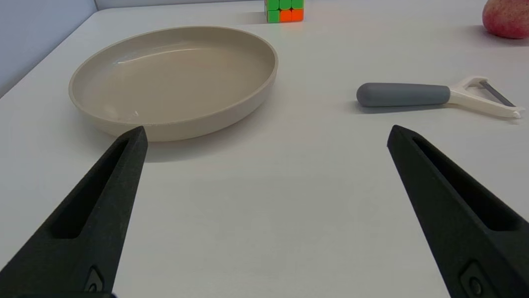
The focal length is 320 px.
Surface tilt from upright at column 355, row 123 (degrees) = 90
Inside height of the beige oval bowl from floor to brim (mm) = 31
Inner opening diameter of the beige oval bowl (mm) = 204
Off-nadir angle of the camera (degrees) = 49
